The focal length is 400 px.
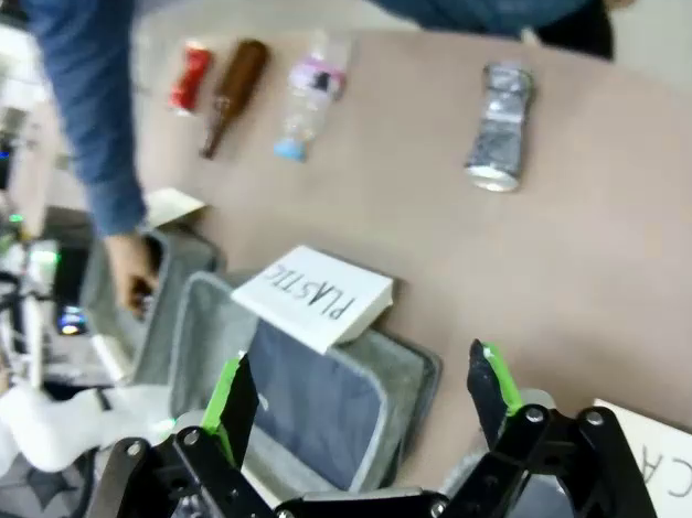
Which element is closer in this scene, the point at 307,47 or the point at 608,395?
the point at 608,395

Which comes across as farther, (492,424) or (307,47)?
(307,47)

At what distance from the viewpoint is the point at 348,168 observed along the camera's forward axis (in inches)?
17.95

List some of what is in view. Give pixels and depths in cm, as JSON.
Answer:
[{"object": "red can", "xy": [192, 74], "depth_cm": 63.3}, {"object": "brown bottle", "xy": [233, 89], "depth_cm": 54.5}]

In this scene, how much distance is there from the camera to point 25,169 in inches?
60.47

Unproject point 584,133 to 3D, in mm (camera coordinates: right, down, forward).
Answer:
(218, -116, 313)

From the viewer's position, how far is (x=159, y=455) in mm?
94

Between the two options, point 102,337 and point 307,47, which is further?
point 102,337

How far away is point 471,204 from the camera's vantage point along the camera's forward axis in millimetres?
371

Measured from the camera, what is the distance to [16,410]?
50.9 centimetres

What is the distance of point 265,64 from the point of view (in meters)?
0.565

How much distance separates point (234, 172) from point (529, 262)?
42.4cm

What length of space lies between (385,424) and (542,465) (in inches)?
8.46

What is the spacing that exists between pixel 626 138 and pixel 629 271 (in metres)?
0.120

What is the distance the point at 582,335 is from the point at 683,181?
0.168 meters

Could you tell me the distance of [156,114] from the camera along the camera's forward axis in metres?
0.755

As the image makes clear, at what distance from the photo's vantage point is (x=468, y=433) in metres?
0.349

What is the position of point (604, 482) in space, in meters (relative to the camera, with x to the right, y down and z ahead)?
(0.061, 0.052, 0.070)
